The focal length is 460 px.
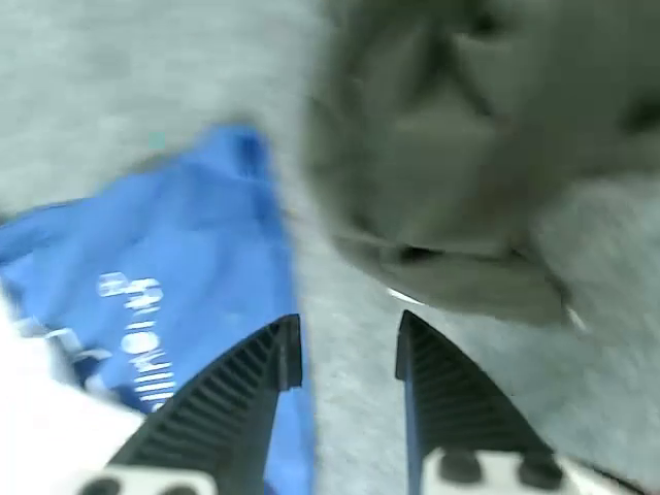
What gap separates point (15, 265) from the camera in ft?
0.843

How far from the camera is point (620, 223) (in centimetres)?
22.3

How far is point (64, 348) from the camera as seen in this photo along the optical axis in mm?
264

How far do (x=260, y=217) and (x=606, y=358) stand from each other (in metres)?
0.187

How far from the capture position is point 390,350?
24.6 centimetres

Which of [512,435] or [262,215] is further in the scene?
[262,215]

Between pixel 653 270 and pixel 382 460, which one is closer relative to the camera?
pixel 653 270

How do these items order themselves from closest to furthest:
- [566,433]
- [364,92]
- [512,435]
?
[512,435] < [364,92] < [566,433]

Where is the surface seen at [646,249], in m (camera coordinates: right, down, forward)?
(0.151, 0.000, 0.223)

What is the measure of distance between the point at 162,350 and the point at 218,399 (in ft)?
0.567

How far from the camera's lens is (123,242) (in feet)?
0.797

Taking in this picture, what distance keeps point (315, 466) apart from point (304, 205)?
0.482 feet

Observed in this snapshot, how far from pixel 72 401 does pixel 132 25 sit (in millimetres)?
194

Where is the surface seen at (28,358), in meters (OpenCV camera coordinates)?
(-0.161, 0.059, 0.250)

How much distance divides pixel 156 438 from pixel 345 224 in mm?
165

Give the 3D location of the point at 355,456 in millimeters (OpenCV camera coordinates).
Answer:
(15, 115, 259)

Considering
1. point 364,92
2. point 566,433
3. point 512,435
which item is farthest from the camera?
point 566,433

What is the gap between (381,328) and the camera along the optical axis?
245 millimetres

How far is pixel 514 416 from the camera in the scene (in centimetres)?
9.1

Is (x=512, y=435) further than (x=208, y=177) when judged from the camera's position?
No

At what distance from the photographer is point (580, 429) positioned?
24.1cm

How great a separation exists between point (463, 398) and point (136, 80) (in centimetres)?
22.3

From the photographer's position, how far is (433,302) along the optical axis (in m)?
0.233
